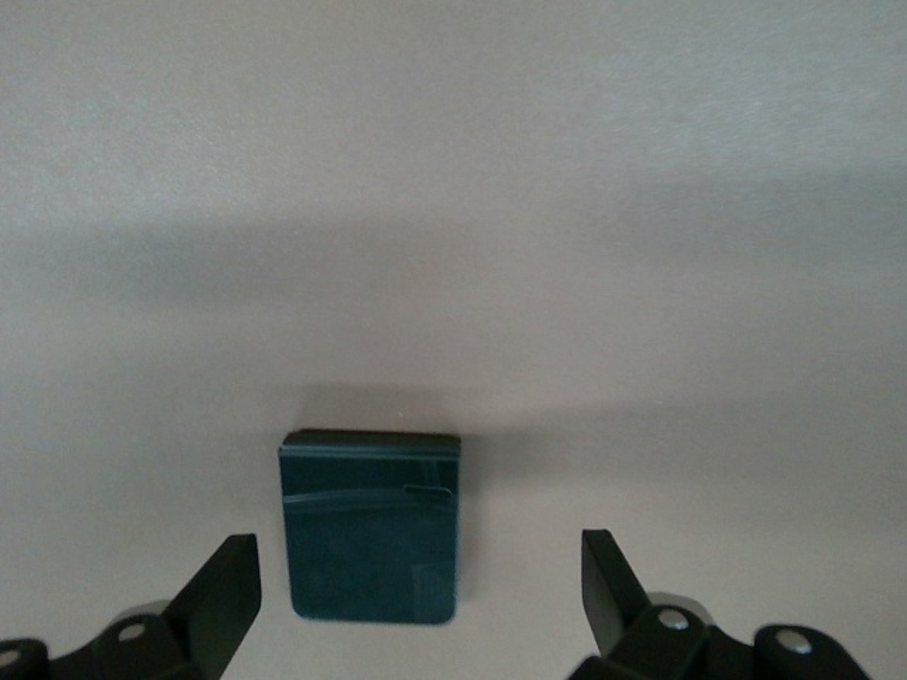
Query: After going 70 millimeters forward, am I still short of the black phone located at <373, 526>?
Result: No.
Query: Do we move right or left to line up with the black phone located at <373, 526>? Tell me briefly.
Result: For alignment with the black phone located at <373, 526>, the direction of travel is left.
